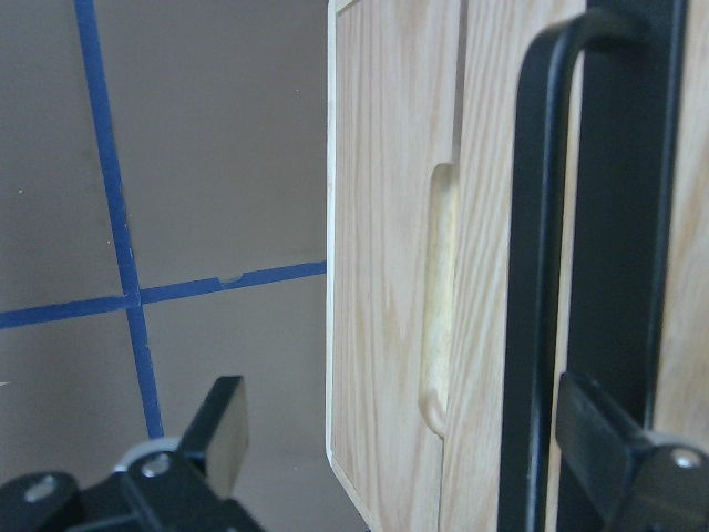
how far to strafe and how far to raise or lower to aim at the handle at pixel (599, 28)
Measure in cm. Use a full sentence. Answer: The alignment correction needed for the handle at pixel (599, 28) in the end effector's frame is 4.7 cm right and 10.1 cm up.
